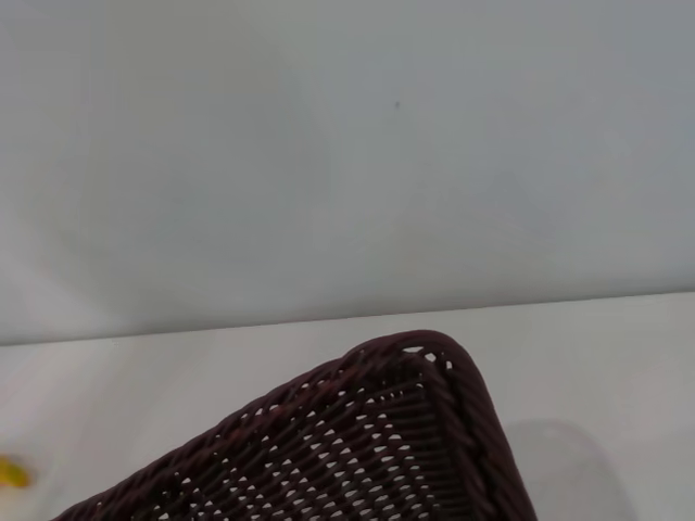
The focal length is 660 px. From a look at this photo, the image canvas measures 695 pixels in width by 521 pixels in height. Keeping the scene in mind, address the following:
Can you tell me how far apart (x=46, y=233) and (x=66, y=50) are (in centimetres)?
18.4

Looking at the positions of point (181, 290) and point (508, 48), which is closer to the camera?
point (508, 48)

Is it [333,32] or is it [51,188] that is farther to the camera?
[51,188]

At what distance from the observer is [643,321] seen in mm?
416

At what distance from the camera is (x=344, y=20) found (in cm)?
33.6

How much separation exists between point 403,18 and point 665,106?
0.465 ft

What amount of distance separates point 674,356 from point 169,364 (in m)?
0.38

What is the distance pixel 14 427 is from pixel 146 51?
1.200 feet

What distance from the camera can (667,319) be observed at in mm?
412

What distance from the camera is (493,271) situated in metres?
0.46

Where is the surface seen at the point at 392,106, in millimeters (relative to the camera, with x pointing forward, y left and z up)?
(370, -21, 87)

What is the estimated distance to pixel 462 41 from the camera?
13.11 inches

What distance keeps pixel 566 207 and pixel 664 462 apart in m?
0.15

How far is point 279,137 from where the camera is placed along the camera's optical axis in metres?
0.40

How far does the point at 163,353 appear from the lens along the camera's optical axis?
56.5 cm

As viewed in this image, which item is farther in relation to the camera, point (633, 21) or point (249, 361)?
point (249, 361)

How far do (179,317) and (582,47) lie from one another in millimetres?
396

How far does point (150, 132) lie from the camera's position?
41.8 centimetres

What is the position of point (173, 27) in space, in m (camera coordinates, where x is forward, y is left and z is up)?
(0.358, 0.098, 0.127)

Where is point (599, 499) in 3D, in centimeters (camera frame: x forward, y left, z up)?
(34.1, -12.6, -12.2)

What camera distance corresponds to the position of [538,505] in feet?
1.15
